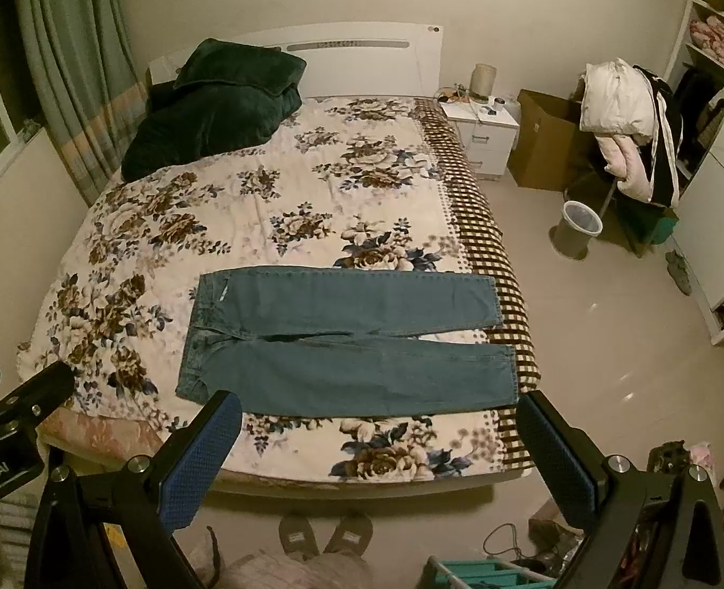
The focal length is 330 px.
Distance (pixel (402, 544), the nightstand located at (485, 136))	192.9 cm
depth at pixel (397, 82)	154.2 cm
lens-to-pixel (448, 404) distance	67.1 cm
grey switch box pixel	not found
